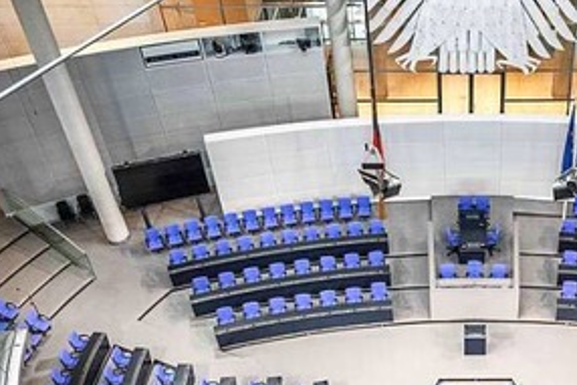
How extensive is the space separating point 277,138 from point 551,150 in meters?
6.25

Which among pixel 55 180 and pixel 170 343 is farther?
pixel 55 180

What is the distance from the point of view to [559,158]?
1882 cm

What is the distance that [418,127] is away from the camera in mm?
19080

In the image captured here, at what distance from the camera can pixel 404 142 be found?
1931 centimetres

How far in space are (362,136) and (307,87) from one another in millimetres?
1771

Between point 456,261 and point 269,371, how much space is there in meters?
4.83

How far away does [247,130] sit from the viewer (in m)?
19.8

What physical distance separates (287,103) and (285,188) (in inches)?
78.0

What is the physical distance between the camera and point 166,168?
65.9 ft

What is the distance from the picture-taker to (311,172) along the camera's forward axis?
65.6 feet

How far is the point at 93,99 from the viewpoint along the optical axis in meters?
20.0

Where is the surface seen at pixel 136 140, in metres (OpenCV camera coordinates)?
(-3.48, -1.17, 20.59)

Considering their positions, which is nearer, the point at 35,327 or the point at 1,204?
the point at 35,327

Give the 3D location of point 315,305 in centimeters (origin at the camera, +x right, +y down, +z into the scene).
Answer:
(57, 234, 1734)

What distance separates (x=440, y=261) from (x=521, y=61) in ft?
27.0

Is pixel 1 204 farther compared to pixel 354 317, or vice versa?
pixel 1 204

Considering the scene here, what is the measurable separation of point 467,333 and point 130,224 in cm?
884

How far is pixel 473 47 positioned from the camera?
34.4 ft

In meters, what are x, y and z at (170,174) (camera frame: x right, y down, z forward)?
(-2.67, -0.38, 20.21)

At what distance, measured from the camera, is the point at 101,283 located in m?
19.3
